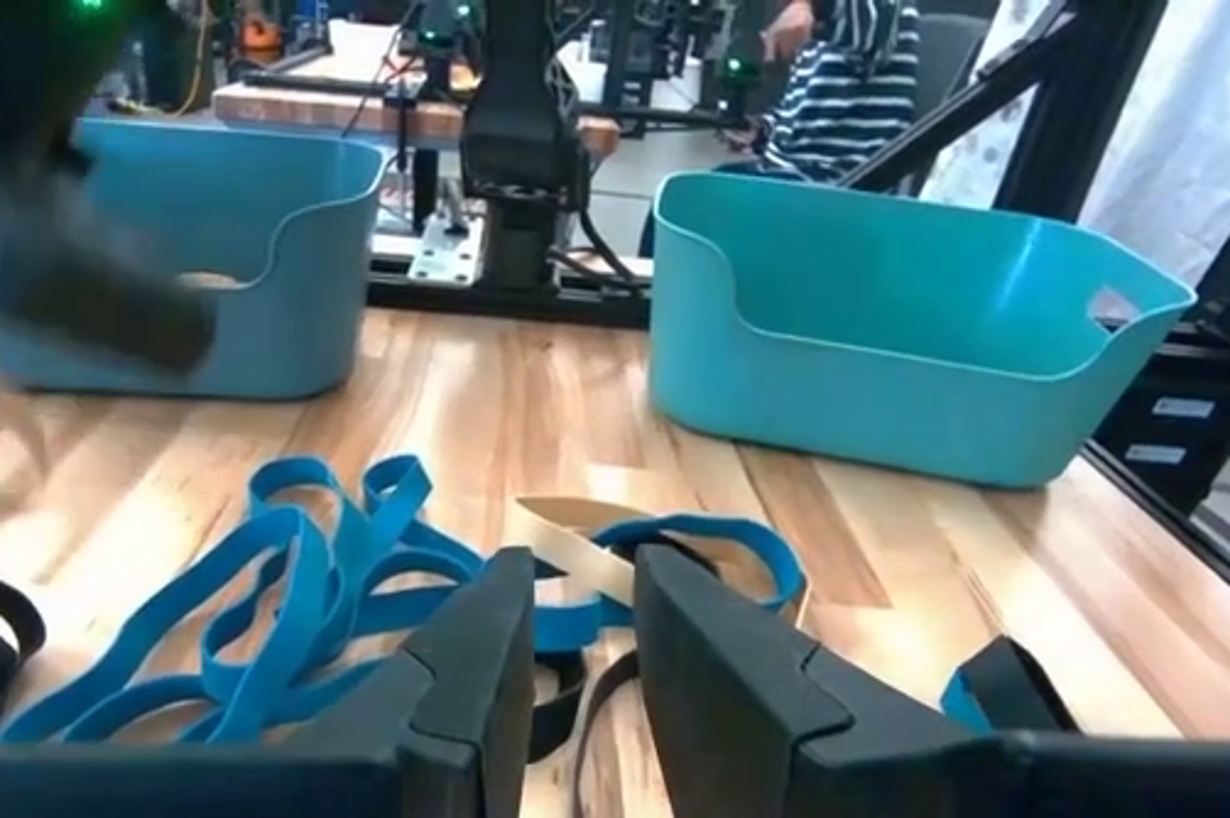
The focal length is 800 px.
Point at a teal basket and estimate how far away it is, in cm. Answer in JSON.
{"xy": [910, 334], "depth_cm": 56.8}
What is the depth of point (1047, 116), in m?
0.53
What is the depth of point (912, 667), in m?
0.32
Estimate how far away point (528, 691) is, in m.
0.08
